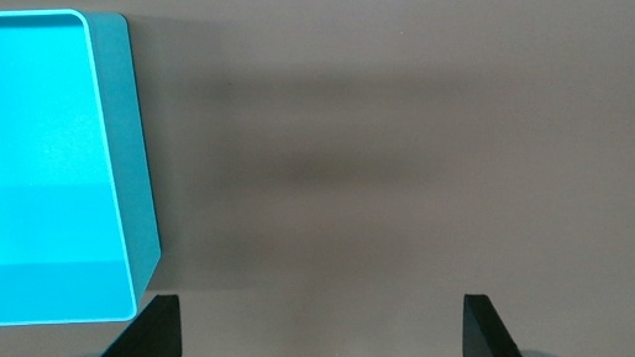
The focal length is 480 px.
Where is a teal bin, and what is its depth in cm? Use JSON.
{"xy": [127, 166], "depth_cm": 49.4}
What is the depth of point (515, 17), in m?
0.52
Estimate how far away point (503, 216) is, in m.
0.59
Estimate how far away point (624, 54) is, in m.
0.54
